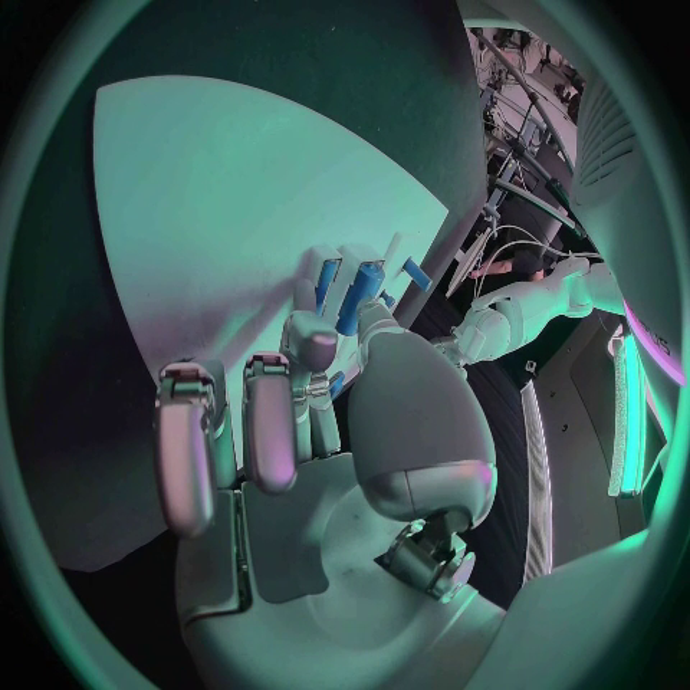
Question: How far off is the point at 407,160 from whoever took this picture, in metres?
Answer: 0.135 metres

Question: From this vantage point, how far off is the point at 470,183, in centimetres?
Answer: 27.8 centimetres

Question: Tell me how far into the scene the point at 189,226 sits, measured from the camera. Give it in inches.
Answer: 2.5 inches

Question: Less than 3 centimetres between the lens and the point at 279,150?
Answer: nope

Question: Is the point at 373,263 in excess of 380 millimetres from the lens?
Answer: nope

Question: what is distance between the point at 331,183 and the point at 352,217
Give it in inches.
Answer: 1.4 inches

